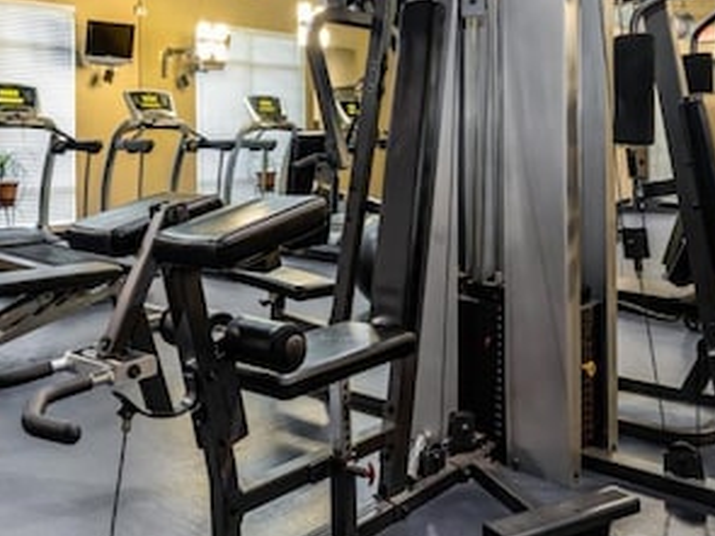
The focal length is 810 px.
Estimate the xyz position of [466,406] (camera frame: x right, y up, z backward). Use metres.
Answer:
(0.38, -0.47, -2.81)

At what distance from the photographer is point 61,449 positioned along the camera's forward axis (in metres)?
2.91

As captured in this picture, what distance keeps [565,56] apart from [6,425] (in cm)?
249

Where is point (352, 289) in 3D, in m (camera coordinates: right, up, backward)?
(-0.02, -0.07, -2.54)

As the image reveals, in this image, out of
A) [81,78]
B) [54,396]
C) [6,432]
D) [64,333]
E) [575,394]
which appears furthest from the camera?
[81,78]

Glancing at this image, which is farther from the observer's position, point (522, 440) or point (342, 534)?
point (522, 440)

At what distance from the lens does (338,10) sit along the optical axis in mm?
4028

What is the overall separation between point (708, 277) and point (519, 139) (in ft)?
2.34

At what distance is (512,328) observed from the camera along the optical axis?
267 centimetres

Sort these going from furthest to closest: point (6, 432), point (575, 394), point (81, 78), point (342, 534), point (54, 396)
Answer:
point (81, 78)
point (6, 432)
point (575, 394)
point (342, 534)
point (54, 396)

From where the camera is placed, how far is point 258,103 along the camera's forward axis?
23.5 feet

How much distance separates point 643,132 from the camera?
2.48 meters

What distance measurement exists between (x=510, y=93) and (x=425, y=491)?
1290mm

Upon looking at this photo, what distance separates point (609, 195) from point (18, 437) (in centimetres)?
233

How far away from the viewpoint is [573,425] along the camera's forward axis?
260cm

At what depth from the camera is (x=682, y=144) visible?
2412mm

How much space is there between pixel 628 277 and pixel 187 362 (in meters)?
2.30

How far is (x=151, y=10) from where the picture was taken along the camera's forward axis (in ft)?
29.3

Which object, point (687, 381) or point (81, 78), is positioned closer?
point (687, 381)

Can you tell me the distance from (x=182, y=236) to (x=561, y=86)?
1442 mm

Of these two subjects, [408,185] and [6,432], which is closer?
[408,185]

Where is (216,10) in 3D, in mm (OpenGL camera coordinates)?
(-1556, 2844, -8795)

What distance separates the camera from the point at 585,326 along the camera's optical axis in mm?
2784
